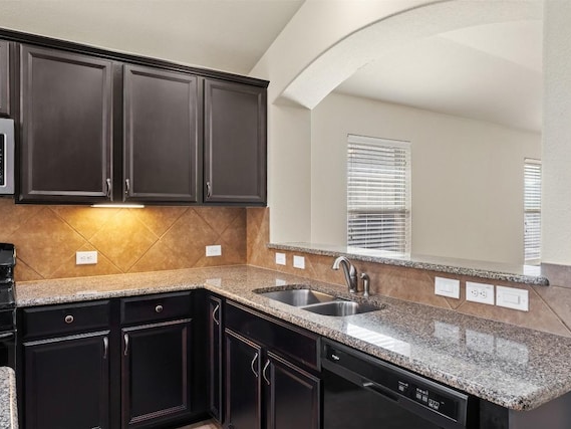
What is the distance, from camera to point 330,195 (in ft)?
13.1

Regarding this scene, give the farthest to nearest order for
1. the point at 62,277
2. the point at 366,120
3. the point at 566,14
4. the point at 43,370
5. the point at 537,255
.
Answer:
1. the point at 537,255
2. the point at 366,120
3. the point at 62,277
4. the point at 43,370
5. the point at 566,14

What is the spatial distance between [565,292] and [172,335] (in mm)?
2152

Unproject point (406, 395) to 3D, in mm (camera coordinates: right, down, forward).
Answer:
(395, 588, 1368)

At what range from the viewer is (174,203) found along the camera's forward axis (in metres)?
2.98

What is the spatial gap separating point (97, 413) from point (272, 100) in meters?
2.45

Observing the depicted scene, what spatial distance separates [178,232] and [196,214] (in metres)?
0.21

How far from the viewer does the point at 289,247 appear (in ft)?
10.1

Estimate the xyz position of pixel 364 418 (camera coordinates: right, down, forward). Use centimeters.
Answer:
(30, 76, 157)

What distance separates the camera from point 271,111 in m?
3.35

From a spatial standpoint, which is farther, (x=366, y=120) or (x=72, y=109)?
(x=366, y=120)

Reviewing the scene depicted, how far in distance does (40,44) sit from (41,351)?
1785 millimetres

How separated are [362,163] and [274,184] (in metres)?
1.34

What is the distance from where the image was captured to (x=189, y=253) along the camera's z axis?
3.42 m

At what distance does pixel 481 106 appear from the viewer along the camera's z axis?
4.92m

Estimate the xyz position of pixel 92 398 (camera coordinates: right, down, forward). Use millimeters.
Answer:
(-1124, 1071, 2446)

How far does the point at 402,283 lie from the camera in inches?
87.4

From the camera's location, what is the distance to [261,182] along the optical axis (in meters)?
3.33

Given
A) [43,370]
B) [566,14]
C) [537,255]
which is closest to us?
[566,14]

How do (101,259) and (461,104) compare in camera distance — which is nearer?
(101,259)

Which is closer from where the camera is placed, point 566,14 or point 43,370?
point 566,14

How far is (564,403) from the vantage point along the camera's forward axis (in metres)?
1.30

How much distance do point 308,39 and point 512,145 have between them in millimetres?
4087
